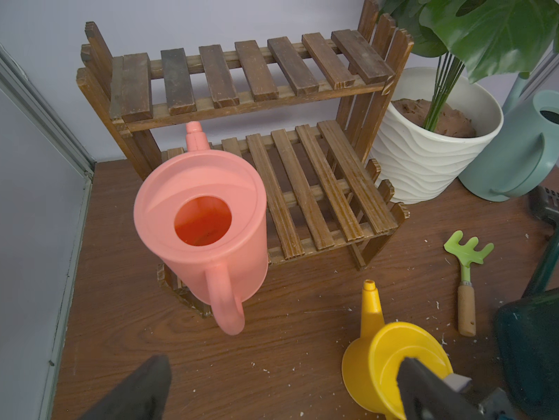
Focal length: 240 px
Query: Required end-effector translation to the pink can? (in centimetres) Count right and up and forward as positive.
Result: -6.4, 0.3, 10.4
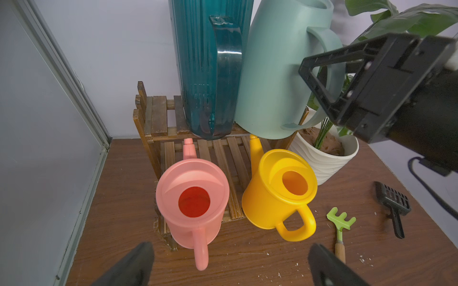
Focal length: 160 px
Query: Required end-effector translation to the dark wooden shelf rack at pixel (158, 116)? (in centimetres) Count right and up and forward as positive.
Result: -12.3, 1.5, 21.6
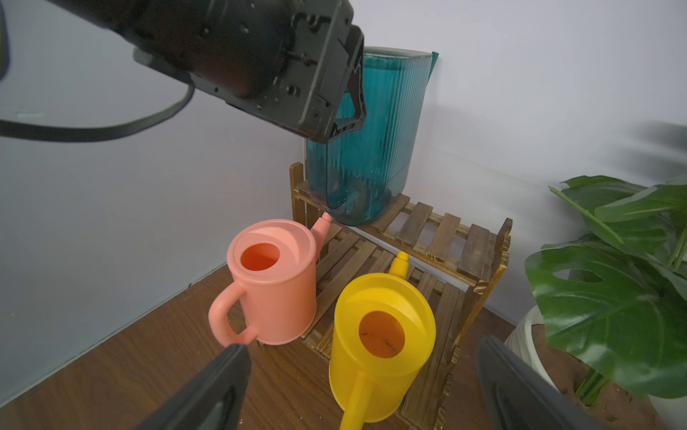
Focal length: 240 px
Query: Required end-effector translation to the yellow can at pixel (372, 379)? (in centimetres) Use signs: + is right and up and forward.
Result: 1.4, -10.4, 5.3
